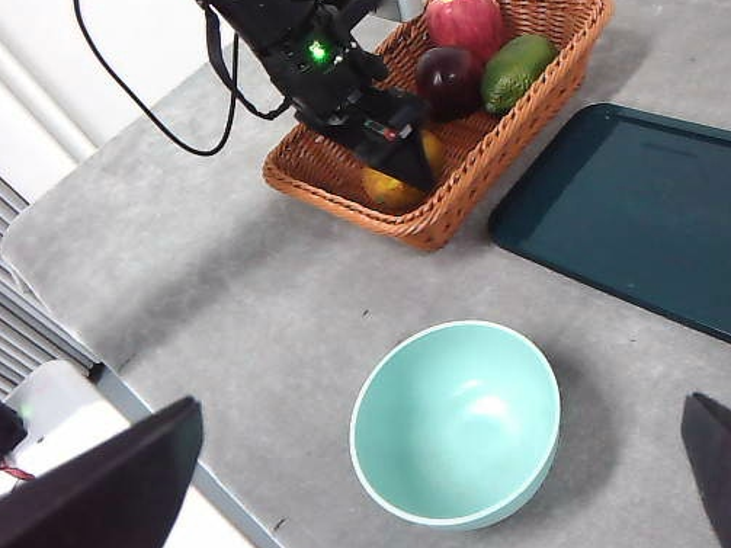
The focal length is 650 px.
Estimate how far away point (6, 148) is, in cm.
129.8
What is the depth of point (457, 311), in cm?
47.5
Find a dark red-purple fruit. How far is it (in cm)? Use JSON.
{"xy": [449, 74], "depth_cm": 55.2}
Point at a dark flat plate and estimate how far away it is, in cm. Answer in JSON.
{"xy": [693, 230], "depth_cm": 45.0}
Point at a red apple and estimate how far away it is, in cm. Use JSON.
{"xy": [464, 12], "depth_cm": 57.8}
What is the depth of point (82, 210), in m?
0.715
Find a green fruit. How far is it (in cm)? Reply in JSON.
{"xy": [516, 69], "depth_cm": 53.3}
